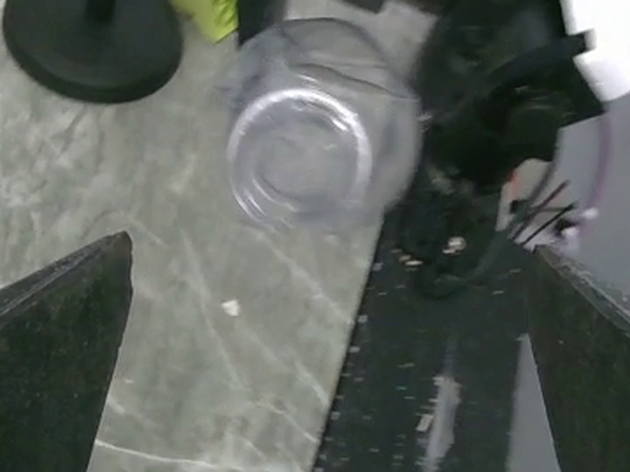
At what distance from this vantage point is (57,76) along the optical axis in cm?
40.9

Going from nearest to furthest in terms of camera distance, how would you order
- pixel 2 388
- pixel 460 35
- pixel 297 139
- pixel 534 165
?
pixel 2 388 < pixel 297 139 < pixel 460 35 < pixel 534 165

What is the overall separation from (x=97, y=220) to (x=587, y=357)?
332mm

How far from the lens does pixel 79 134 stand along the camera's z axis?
41.3 centimetres

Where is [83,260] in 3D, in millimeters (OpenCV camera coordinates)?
(-43, 4, 131)

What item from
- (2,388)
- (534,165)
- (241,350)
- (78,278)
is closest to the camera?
(2,388)

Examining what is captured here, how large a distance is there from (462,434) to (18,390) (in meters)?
0.351

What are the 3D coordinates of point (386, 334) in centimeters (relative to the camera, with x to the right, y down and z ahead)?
(4.5, 6.0, 42.8)

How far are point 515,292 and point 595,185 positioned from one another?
146 mm

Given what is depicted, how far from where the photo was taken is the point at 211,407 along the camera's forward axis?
37.5 cm

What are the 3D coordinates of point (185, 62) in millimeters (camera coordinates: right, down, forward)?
(-88, -118, 462)

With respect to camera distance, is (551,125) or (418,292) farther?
(418,292)

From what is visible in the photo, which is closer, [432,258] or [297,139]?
[297,139]

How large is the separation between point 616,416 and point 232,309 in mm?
319

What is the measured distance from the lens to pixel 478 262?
1.540 feet

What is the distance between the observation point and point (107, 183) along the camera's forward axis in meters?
0.407

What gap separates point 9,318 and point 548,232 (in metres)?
0.465

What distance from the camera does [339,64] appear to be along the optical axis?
18.0 centimetres

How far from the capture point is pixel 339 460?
387 mm

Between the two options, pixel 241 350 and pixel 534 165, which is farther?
pixel 534 165

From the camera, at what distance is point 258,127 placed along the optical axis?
15.2 cm

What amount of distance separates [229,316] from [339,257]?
84 mm

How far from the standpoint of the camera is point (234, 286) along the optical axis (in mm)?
408
